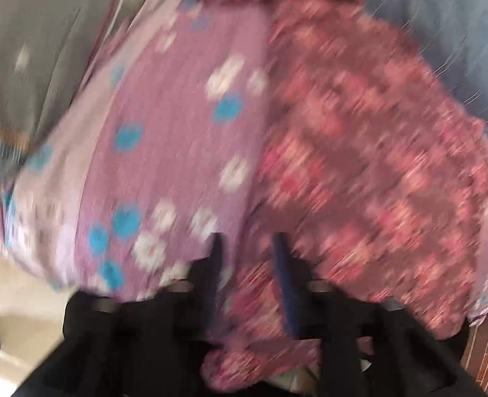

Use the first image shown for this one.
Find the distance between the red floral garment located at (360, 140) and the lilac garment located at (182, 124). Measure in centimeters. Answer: 18.0
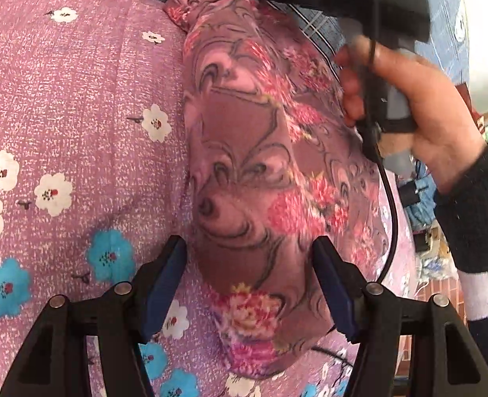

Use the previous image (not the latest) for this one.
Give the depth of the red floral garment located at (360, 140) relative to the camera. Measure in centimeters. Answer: 23.1
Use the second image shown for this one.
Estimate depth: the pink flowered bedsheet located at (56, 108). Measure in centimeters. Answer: 9.3
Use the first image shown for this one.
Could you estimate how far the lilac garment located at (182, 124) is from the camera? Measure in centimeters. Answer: 20.4
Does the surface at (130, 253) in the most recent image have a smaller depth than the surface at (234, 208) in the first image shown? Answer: Yes
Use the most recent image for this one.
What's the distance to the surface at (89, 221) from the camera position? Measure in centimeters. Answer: 9.8
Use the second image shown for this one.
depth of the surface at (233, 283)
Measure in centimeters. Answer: 10.8
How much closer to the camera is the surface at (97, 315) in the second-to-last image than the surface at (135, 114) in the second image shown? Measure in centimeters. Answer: 6.9
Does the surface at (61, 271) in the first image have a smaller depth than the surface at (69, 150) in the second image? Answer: No
